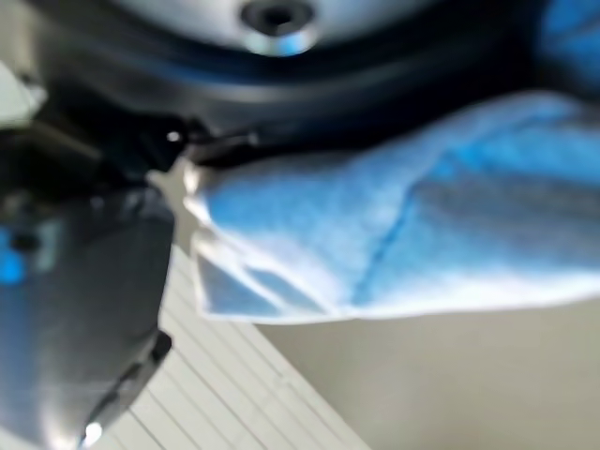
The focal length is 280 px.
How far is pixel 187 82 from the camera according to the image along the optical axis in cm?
5.1

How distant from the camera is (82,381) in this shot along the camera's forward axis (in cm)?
6.2

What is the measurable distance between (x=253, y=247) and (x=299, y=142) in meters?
0.028

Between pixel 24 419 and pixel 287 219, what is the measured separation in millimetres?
69

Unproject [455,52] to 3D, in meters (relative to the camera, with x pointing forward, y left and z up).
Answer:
(0.050, -0.028, 0.032)

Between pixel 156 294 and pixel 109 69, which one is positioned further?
pixel 156 294

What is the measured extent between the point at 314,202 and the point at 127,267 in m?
0.043

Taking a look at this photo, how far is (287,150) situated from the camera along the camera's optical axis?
0.065 meters

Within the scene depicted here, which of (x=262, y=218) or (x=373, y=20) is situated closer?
(x=373, y=20)

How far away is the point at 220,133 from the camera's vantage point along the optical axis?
60mm

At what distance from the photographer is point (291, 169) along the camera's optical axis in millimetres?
65

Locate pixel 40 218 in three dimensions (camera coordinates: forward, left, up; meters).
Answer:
(0.045, 0.042, 0.003)

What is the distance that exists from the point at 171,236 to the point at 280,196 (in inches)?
1.18

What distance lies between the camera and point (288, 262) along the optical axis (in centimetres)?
7.1

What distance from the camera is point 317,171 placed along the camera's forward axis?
64 millimetres

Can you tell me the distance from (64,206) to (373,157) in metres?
0.059

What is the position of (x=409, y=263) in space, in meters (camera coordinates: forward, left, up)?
(0.064, -0.025, -0.007)

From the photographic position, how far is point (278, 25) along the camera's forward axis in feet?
0.152

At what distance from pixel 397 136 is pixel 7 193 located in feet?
0.230

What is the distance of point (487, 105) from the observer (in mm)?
54
